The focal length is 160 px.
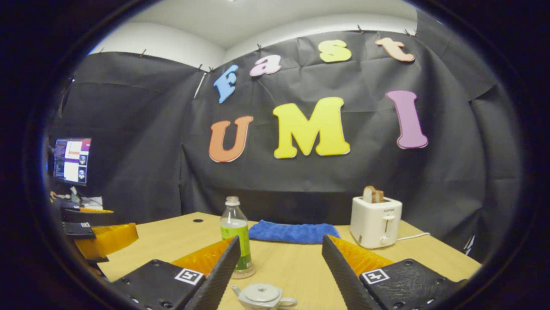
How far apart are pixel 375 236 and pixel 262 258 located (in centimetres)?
33.8

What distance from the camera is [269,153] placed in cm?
78.3

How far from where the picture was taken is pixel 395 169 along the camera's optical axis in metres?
0.505

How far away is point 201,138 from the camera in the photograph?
102.8 centimetres

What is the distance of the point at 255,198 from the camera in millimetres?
760

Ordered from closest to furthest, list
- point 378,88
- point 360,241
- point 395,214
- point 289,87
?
point 395,214
point 360,241
point 378,88
point 289,87

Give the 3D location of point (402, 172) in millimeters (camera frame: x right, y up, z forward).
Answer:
(517, -66, 489)

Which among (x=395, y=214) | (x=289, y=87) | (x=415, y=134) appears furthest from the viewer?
(x=289, y=87)

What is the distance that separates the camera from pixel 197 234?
19.94 inches

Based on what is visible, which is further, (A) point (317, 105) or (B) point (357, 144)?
(A) point (317, 105)

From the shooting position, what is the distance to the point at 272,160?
0.768 metres

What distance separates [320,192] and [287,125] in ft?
1.302

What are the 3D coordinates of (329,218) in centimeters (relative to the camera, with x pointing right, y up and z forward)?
(23.5, -30.9, 61.2)

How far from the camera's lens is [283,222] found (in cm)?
69.0

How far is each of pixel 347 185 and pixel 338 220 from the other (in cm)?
18.4

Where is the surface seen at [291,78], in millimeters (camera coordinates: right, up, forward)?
(88, 514, 834)

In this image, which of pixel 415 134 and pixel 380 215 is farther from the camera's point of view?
pixel 415 134

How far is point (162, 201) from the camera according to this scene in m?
0.833

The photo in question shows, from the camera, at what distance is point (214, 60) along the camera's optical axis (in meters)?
1.504

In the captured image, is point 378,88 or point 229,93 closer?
point 378,88

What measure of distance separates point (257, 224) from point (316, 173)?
1.181 ft

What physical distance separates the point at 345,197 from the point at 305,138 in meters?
0.347

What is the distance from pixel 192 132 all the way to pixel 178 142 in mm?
143
